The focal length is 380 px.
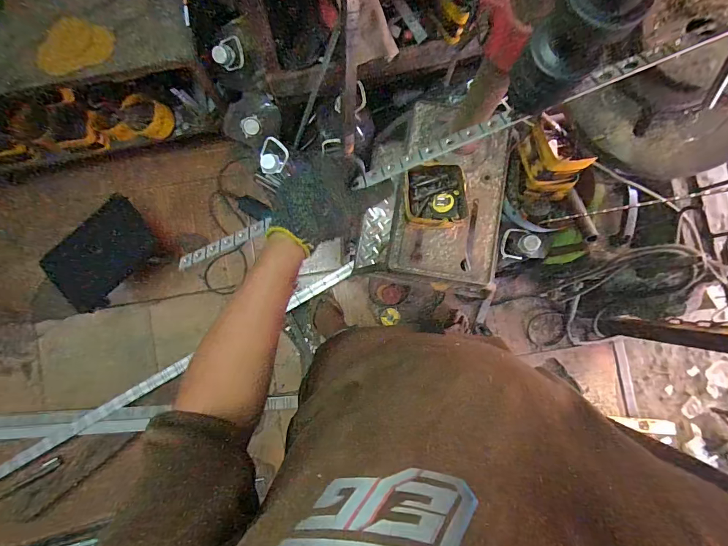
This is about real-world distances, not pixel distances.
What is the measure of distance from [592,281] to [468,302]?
0.38 metres

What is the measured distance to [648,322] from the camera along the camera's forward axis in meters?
1.10

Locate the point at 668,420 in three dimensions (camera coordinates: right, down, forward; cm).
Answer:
(110.9, 53.7, 138.0)

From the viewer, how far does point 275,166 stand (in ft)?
3.12

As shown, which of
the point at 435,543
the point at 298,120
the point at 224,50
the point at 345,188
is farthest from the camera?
the point at 345,188

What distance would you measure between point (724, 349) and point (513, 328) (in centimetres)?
52.4

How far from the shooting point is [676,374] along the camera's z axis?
1.40 meters

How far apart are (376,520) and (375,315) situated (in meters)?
1.14

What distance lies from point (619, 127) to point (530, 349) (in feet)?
3.29

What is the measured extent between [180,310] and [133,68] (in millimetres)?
668

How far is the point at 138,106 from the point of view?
1023 millimetres

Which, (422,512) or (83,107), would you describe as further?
(83,107)

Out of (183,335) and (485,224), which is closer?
(485,224)

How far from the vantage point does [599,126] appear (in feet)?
1.45

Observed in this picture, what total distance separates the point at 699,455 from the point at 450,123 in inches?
59.05

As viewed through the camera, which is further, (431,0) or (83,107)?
(83,107)

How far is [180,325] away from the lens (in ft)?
3.75

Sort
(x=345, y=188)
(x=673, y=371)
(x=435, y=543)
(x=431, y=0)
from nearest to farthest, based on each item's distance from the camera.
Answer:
1. (x=435, y=543)
2. (x=431, y=0)
3. (x=345, y=188)
4. (x=673, y=371)

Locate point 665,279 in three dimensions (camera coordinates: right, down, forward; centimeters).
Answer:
(74.5, 1.6, 93.6)

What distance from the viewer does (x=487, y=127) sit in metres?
0.39

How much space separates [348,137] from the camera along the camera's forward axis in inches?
40.20

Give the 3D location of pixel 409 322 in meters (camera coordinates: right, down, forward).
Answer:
(0.159, 0.173, 1.319)

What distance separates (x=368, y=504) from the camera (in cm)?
17.4
